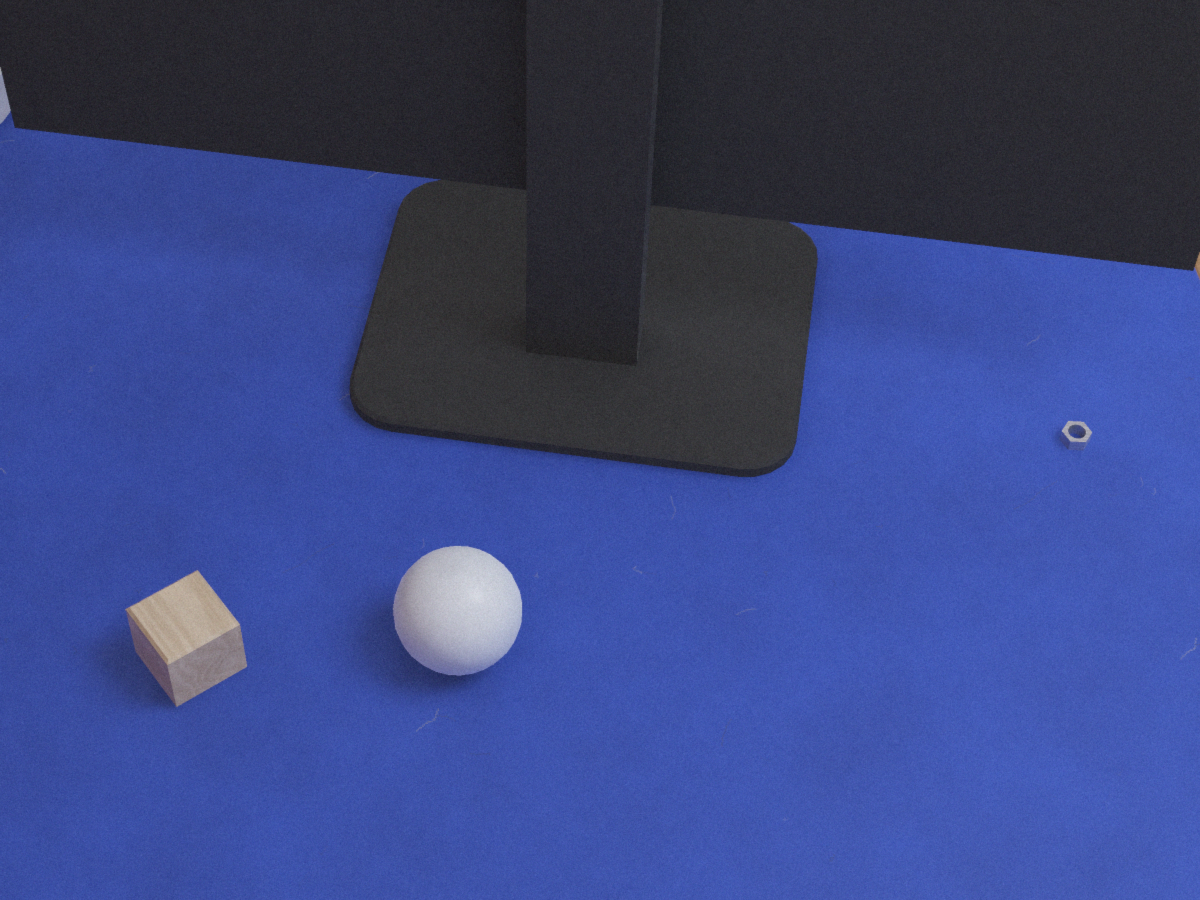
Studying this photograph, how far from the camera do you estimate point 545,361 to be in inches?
43.71

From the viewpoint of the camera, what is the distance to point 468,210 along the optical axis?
1175 mm

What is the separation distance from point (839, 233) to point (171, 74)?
1.181 feet

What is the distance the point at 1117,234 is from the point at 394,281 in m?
0.359

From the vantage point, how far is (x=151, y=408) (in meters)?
1.098

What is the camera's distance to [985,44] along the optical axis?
95.8 cm

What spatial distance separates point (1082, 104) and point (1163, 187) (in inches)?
2.42

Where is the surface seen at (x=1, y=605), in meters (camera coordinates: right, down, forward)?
(-0.272, 0.071, 1.023)

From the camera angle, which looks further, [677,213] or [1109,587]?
[677,213]

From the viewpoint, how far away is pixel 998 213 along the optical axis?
3.386ft

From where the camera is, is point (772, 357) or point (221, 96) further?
point (772, 357)

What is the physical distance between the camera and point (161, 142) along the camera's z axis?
1.075 meters

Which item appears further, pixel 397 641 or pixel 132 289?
pixel 132 289

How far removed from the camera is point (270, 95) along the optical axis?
1.041 m

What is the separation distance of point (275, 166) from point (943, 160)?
0.382 meters

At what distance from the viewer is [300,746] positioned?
0.980m

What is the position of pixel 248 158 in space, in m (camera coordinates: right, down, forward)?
(-0.189, -0.157, 1.209)
